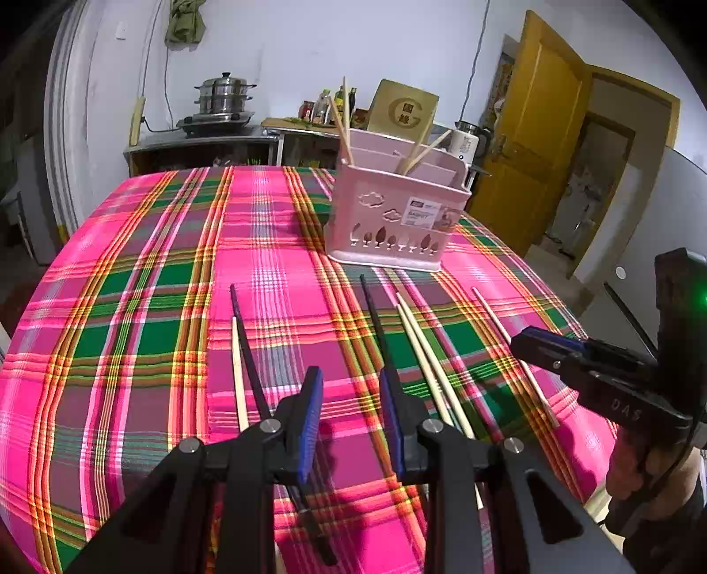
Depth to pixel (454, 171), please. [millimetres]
292 mm
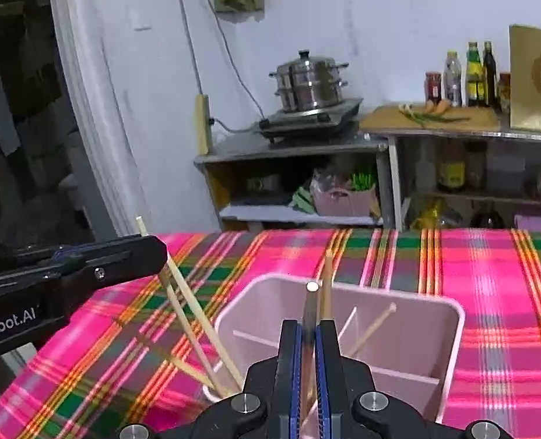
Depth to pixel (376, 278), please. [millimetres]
448 mm
